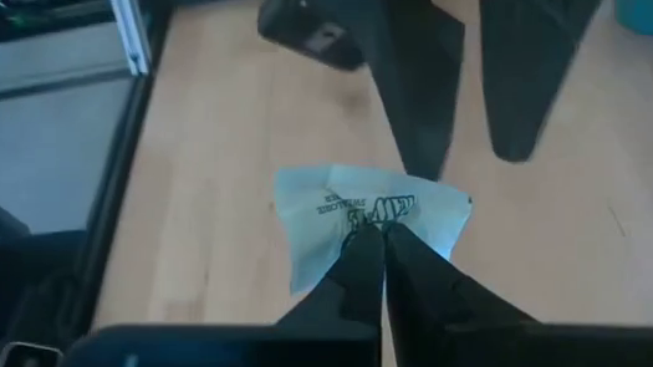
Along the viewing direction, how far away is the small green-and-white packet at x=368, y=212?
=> 4.6 inches
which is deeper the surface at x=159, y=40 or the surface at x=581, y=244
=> the surface at x=159, y=40
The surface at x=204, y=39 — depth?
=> 19.1 inches
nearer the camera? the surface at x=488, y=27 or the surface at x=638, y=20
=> the surface at x=488, y=27
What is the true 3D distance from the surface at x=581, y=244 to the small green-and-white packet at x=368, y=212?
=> 9.1 inches
